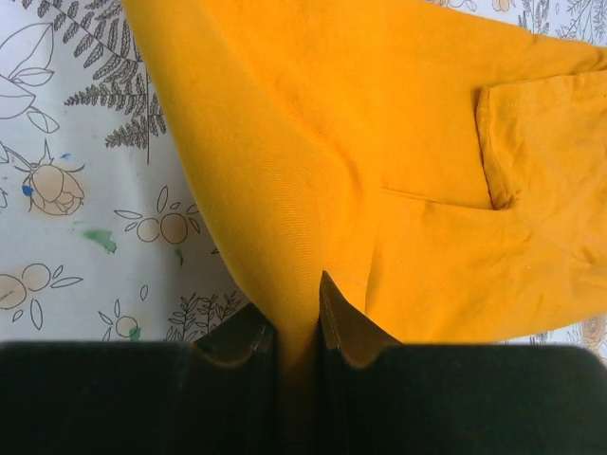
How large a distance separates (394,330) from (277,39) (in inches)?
5.95

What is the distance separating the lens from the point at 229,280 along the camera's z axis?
16.5 centimetres

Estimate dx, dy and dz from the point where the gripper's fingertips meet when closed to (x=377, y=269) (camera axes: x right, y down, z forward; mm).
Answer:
(38, 0, 39)

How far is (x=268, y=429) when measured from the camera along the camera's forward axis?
0.261 ft

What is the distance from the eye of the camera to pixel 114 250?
145 mm

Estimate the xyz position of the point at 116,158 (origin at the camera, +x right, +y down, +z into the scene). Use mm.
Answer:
(-73, -28, 144)

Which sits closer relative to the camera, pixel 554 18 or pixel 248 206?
pixel 248 206

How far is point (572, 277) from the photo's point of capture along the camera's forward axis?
0.252m

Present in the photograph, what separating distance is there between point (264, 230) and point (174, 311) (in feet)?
0.238

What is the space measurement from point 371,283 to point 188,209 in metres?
0.094

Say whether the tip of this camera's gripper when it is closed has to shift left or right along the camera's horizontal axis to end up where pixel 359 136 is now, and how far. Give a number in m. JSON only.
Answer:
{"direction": "right", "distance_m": 0.029}

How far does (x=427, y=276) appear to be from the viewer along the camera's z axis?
0.203 m

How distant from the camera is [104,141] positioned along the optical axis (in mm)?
142

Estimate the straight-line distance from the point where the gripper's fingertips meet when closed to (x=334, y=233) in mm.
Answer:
31

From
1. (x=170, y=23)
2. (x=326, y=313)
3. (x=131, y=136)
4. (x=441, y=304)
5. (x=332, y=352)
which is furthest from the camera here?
(x=441, y=304)

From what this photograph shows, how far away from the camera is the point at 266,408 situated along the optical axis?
0.250ft

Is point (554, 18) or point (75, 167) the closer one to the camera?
point (75, 167)

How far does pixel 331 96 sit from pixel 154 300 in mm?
120

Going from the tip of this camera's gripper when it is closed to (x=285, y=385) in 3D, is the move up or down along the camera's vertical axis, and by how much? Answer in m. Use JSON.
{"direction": "down", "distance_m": 0.021}

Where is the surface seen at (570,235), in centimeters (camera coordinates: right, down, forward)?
(18.4, 0.3, 25.4)

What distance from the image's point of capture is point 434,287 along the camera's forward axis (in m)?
0.205

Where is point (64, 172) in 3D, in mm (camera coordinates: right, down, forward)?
(-89, -22, 137)

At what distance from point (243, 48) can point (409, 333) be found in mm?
159

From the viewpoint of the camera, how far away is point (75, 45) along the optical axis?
0.452 feet

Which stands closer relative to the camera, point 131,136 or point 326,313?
point 326,313

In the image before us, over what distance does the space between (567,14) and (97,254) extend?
1.163ft

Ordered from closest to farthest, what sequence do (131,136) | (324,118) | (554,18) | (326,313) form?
(326,313), (131,136), (324,118), (554,18)
